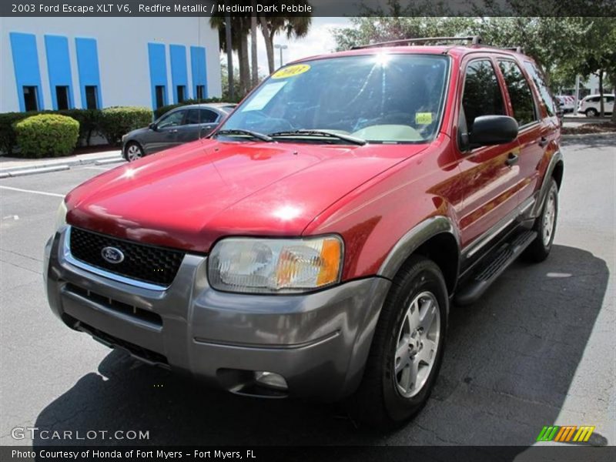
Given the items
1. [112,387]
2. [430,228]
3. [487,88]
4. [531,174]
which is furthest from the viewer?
[531,174]

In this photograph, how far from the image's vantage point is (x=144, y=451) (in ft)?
8.64

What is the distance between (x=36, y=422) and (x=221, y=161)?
1704mm

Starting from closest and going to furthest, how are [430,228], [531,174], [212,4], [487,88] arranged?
[430,228] → [487,88] → [531,174] → [212,4]

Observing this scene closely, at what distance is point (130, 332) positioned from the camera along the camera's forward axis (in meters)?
2.38

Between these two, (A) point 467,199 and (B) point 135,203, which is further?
(A) point 467,199

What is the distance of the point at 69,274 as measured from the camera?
8.57 ft

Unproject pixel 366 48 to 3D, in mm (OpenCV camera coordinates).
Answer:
(439, -1356, 4051)

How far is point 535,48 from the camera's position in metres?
21.4

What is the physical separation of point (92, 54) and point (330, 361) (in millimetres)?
21700

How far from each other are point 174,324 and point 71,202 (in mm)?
1055

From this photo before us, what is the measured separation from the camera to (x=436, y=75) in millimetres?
3438

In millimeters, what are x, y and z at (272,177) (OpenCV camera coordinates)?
(-169, -258, 2623)

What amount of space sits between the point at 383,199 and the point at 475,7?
2354 centimetres

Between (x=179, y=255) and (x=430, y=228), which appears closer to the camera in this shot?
(x=179, y=255)

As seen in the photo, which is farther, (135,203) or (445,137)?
(445,137)

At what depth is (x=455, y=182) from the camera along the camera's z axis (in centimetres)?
309

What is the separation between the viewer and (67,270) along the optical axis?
2629 mm

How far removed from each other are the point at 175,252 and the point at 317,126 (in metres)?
1.52

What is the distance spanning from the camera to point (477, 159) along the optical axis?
3383 millimetres

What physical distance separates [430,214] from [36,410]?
7.80 feet

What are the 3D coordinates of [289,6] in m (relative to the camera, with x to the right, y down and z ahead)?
(-0.99, -12.29, 29.80)

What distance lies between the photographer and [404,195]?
2.63m
